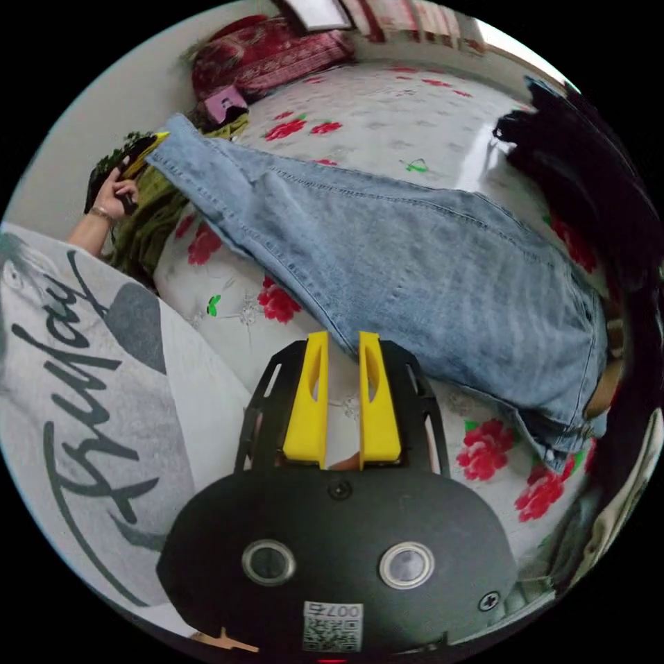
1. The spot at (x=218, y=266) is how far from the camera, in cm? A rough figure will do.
The spot at (x=218, y=266) sits about 32 cm away.
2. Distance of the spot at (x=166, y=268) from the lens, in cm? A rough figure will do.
Approximately 38 cm.
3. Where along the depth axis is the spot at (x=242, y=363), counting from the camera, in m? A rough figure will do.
The spot at (x=242, y=363) sits about 0.26 m away.
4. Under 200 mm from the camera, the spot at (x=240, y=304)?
No.
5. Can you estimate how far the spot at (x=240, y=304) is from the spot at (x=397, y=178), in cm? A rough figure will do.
About 32 cm, straight-line.
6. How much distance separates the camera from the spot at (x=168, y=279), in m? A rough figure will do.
About 0.37 m.
